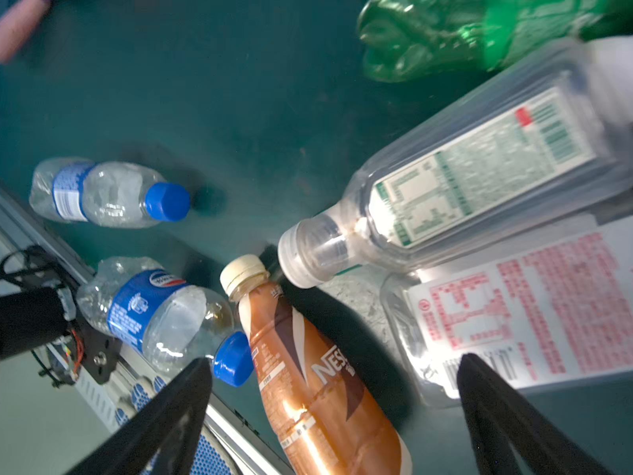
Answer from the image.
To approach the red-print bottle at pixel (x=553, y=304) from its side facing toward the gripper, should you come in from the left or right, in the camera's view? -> left
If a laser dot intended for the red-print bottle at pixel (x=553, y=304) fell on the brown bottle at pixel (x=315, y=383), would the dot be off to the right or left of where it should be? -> left
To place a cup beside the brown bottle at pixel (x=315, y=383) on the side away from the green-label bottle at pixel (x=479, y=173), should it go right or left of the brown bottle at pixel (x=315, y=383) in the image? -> left
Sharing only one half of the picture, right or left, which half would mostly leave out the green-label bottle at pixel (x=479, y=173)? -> left
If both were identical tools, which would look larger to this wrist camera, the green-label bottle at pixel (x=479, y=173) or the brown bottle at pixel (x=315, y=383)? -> the green-label bottle
